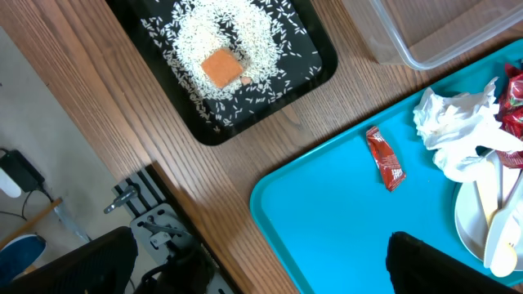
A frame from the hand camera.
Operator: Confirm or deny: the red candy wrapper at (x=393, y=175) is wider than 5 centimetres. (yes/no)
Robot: no
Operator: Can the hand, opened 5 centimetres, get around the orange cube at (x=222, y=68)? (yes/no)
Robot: yes
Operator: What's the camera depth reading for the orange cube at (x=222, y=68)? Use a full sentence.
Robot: The distance from the camera to the orange cube at (x=222, y=68) comes out to 30.5 centimetres.
